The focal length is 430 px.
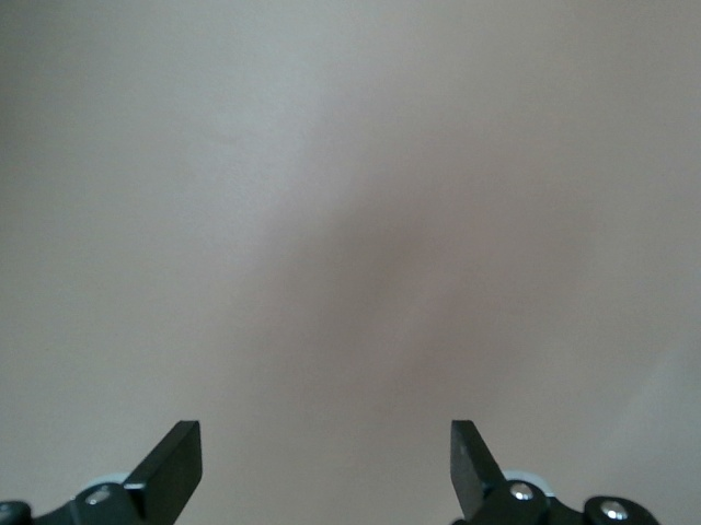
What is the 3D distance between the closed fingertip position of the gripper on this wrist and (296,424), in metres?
0.28

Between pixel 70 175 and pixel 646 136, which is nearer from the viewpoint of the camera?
pixel 70 175

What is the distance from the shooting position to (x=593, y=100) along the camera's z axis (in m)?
0.39

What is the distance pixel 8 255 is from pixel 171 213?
0.464 ft

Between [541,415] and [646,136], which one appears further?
[541,415]

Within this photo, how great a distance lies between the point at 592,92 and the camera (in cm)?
38.3

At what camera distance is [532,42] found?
0.37 meters

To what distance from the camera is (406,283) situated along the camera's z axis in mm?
403

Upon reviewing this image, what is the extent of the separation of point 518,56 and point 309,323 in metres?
0.30

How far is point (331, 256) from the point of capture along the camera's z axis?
389 mm

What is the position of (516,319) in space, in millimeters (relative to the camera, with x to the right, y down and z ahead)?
(163, 53, 424)

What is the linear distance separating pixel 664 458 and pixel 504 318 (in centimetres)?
26.9

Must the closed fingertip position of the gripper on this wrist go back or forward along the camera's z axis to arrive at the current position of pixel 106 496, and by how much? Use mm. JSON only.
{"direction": "back", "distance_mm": 61}

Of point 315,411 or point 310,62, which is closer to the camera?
point 310,62

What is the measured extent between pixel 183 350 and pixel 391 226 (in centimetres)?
22.4

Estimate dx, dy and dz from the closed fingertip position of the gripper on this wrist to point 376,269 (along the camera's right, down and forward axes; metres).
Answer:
(0.031, -0.060, 0.232)

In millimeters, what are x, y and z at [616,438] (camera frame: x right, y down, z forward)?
(291, 190, 466)

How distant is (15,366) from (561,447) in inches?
21.59

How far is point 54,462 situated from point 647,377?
23.97 inches

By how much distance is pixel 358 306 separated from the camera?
402mm

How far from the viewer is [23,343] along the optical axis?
14.75 inches

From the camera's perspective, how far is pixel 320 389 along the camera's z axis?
1.364 ft

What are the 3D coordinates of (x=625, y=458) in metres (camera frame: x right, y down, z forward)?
(0.306, 0.216, 0.473)

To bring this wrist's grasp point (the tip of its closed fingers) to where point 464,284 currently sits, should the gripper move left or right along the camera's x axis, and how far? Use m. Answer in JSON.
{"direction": "right", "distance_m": 0.117}

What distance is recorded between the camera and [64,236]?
14.15 inches

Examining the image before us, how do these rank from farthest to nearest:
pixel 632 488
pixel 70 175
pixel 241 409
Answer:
1. pixel 632 488
2. pixel 241 409
3. pixel 70 175

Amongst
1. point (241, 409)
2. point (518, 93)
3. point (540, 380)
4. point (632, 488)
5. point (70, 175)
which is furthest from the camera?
point (632, 488)
